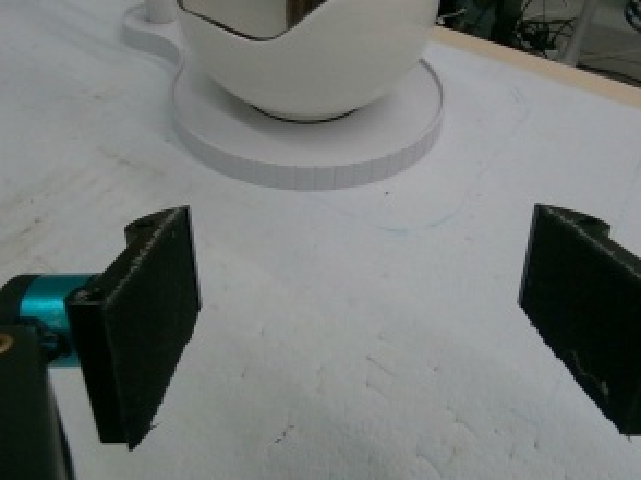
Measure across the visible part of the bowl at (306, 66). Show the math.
Actual size ≈ 11.1 cm
Edge pixels: (197, 61), (417, 61)
Apparent size = 417 - 197 = 220 px
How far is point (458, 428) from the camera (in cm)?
16.5
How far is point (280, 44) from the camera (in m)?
0.205
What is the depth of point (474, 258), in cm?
21.8
